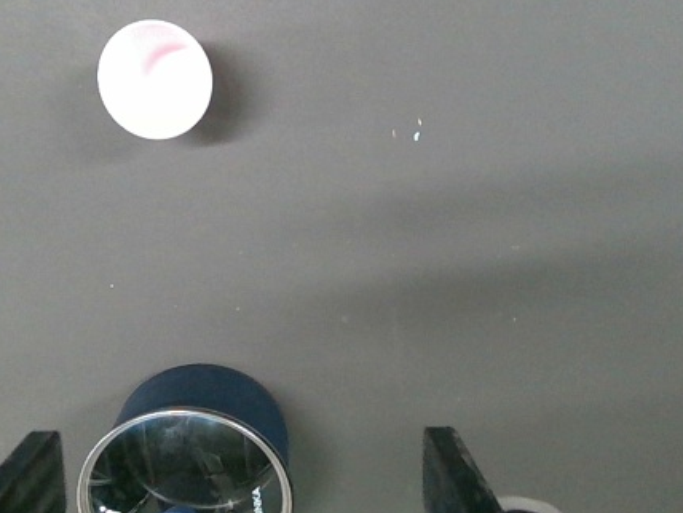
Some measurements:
(1) please estimate depth for the pink cup near 153,79
A. 27.3cm
B. 16.1cm
C. 9.5cm
D. 46.2cm
Solution: D
(2) I'm wondering how far the pink cup near 153,79 is from the spot at 78,194.
A. 11.7cm
B. 5.6cm
Solution: A
(3) camera to the spot at 533,203 distance pls
A. 52.7cm
B. 25.0cm
C. 11.8cm
D. 111.3cm
Solution: A
(4) Find the real distance, not the image one, between the spot at 235,349 and the blue pot near 205,403.
A. 4.0cm
B. 7.3cm
C. 2.2cm
D. 13.2cm
Solution: B
(5) What's the depth to the blue pot near 205,403?
A. 48.5cm
B. 81.1cm
C. 135.6cm
Solution: A
(6) Estimate depth: the spot at 627,470.
A. 32.0cm
B. 61.5cm
Solution: B
